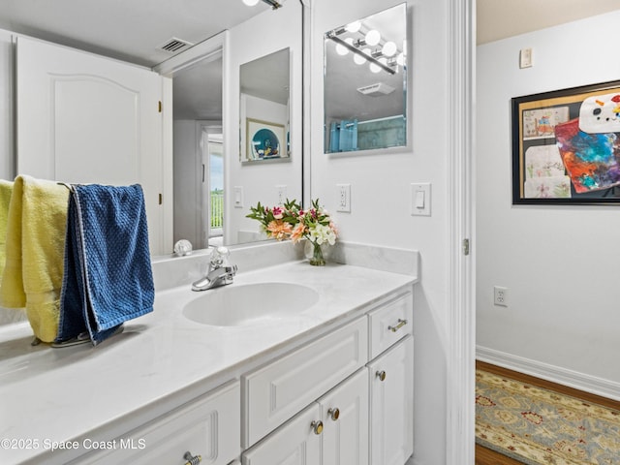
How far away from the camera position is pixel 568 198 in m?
2.09

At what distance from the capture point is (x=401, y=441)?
1301mm

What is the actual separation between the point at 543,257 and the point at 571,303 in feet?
0.99

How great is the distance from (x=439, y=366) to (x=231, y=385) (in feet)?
3.08

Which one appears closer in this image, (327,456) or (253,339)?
(253,339)

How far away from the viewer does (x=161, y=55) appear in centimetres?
114

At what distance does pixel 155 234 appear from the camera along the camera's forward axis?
118 centimetres

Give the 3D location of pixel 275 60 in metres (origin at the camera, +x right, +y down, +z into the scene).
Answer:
(-0.16, -0.80, 1.66)

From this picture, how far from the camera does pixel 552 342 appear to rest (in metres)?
2.20

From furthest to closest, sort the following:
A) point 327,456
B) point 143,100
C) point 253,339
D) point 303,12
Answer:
point 303,12
point 143,100
point 327,456
point 253,339

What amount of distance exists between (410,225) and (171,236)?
2.88 feet

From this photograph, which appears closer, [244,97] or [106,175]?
[106,175]

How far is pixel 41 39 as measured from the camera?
2.98 feet

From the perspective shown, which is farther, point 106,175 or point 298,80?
point 298,80

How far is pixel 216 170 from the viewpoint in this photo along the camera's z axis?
141 cm

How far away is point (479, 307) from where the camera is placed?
8.11 ft

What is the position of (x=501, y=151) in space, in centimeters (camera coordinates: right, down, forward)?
(124, -52, 232)

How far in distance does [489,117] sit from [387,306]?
1.80m

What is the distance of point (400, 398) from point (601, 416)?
135 cm

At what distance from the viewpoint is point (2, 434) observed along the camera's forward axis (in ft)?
1.51

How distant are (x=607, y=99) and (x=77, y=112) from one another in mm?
2488

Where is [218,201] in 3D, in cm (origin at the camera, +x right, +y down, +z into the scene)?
(-36, -12, 142)

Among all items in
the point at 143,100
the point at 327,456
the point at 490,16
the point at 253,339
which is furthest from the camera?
the point at 490,16
